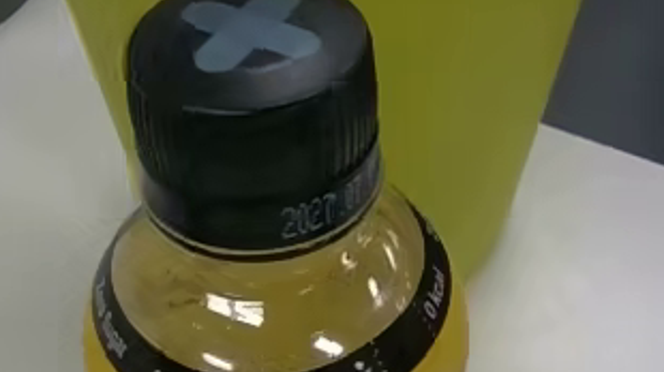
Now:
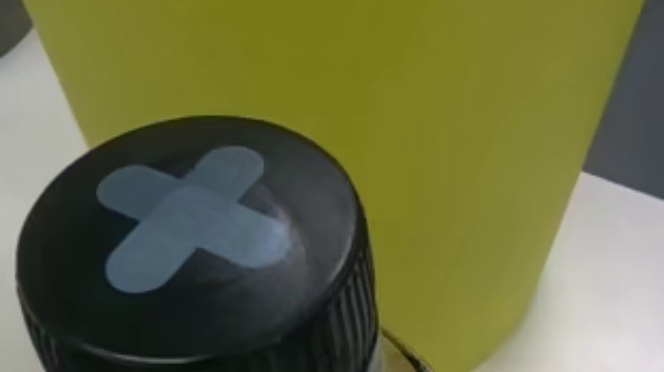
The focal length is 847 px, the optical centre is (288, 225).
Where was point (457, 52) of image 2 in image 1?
out of view
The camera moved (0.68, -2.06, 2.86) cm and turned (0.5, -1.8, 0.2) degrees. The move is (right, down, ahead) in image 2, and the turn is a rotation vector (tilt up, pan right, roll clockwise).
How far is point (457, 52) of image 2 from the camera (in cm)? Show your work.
Match in image 1: out of view, so can't triangulate
Depth ~ 17.7 cm
